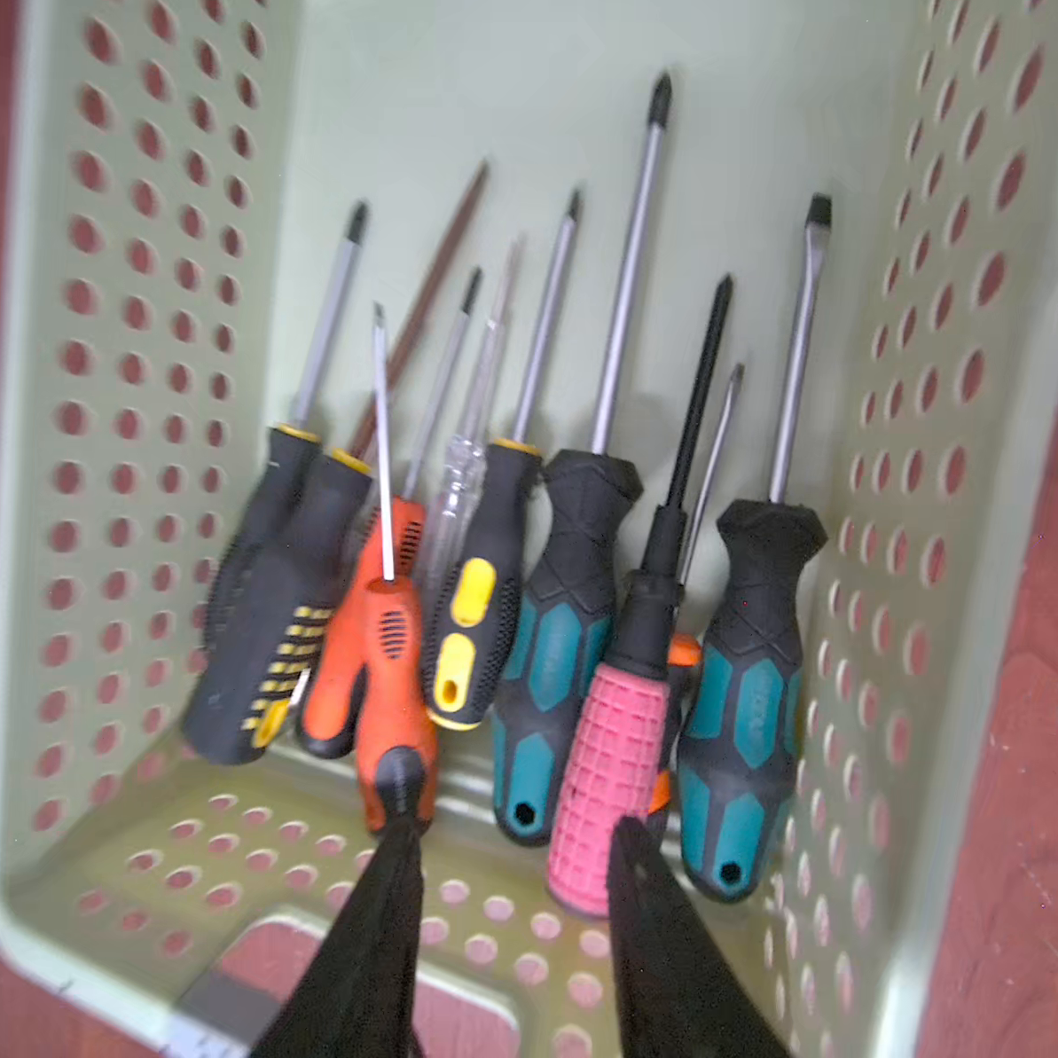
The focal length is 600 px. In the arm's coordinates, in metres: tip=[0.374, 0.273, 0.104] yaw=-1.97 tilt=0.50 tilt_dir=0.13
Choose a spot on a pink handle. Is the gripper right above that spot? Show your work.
Pink handle: at (605, 768)
Going straight down, the gripper lands at: (593, 728)
Gap right in the image ≈ 0.003 m
Gap up in the image ≈ -0.008 m
Image right, in the arm's axes = (cos(yaw), sin(yaw)) = (cos(-1.97), sin(-1.97)) = (-0.389, -0.921)
Image up, in the arm's axes = (-sin(yaw), cos(yaw)) = (0.921, -0.389)
Move = gap right × image right + gap up × image up = 0.003 × (-0.389, -0.921) + (-0.008) × (0.921, -0.389) = (-0.009, 0.000) m
Target = tip + move = (0.374, 0.273) + (-0.009, 0.000) = (0.365, 0.273) m
Distance to move = √((-0.009)² + 0.000²) = 0.009 m
Lined up (within 0.02 m)? 0.009 < 0.02, so yes
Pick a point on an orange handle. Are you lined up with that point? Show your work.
Orange handle: at (383, 657)
Going straight down, the gripper lands at: (593, 728)
Gap right in the image ≈ -0.066 m
Gap up in the image ≈ 0.009 m
Image right, in the arm's axes = (cos(yaw), sin(yaw)) = (cos(-1.97), sin(-1.97)) = (-0.389, -0.921)
Image up, in the arm's axes = (-sin(yaw), cos(yaw)) = (0.921, -0.389)
Move = gap right × image right + gap up × image up = -0.066 × (-0.389, -0.921) + 0.009 × (0.921, -0.389) = (0.034, 0.057) m
Target = tip + move = (0.374, 0.273) + (0.034, 0.057) = (0.408, 0.330) m
Distance to move = √(0.034² + 0.057²) = 0.066 m
Lined up (within 0.02 m)? 0.066 ≥ 0.02, so no
